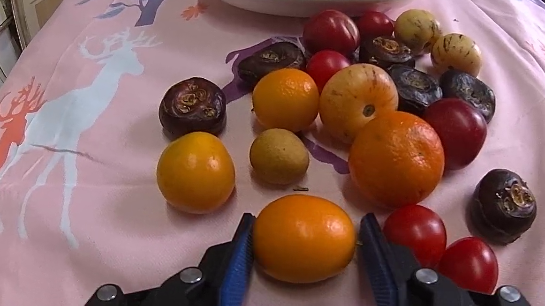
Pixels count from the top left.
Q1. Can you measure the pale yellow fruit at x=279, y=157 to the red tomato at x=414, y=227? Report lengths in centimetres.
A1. about 6.7 cm

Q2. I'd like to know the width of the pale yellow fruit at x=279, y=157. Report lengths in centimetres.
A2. about 2.8 cm

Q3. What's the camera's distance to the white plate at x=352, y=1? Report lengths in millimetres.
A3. about 200 mm

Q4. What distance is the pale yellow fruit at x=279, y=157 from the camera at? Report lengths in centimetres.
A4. about 13.3 cm

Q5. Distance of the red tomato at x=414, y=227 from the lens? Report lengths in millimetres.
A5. about 106 mm

